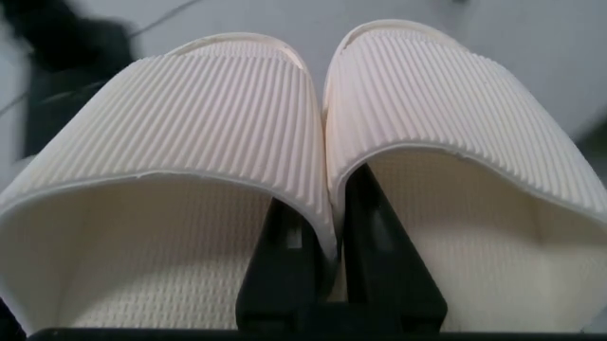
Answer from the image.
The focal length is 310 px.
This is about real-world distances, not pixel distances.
line length point [326, 55] to point [295, 40] ... 12.0 centimetres
point [295, 40] depth value ... 94.6 centimetres
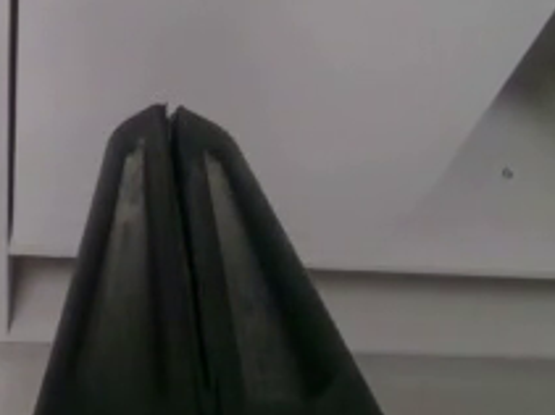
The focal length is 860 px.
line length point [461, 1] to point [356, 148] ... 10.5 centimetres
point [238, 35] depth value ... 39.0 centimetres
